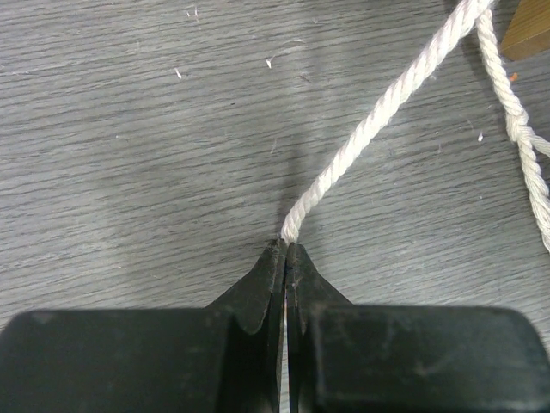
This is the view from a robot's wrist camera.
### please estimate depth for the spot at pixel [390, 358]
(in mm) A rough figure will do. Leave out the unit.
31

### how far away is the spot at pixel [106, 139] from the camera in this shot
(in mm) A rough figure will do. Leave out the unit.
142

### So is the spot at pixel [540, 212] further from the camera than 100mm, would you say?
yes

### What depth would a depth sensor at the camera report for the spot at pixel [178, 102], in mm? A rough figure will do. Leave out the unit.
143

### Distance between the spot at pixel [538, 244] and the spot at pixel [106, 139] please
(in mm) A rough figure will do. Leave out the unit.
189

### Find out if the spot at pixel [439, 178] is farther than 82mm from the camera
yes

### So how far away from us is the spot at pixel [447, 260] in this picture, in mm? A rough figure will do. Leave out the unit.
159

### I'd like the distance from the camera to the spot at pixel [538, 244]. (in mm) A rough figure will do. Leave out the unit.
163

